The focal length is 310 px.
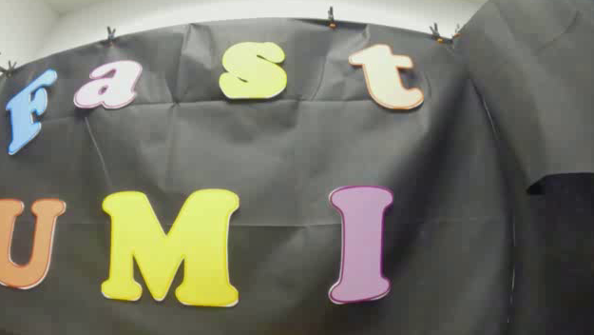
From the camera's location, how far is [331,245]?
653 mm

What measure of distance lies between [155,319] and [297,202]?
0.45m

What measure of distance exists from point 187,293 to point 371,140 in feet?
2.03

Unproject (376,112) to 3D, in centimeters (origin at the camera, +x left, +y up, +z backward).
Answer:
(-22.6, 18.1, -82.4)

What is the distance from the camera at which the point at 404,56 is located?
36.67 inches

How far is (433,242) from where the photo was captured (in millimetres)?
699

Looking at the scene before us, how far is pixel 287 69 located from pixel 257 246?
571mm

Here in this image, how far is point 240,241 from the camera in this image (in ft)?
2.06

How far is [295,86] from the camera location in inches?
32.72

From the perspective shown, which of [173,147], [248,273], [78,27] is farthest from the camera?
[78,27]

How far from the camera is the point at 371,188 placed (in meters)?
0.72

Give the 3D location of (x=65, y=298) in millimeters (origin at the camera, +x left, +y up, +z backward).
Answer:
(543, -324, -490)

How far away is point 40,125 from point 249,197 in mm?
688

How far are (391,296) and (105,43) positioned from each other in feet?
4.05

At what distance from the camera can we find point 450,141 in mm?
810

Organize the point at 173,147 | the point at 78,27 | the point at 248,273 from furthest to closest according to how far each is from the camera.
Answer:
the point at 78,27 → the point at 173,147 → the point at 248,273

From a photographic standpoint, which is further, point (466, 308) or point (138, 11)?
point (138, 11)

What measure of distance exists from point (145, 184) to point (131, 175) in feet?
0.16

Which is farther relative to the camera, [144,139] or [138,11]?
[138,11]

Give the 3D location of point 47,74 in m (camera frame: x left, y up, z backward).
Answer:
(0.800, 0.432, -0.731)

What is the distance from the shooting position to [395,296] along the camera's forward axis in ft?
2.11

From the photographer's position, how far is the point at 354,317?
0.61m
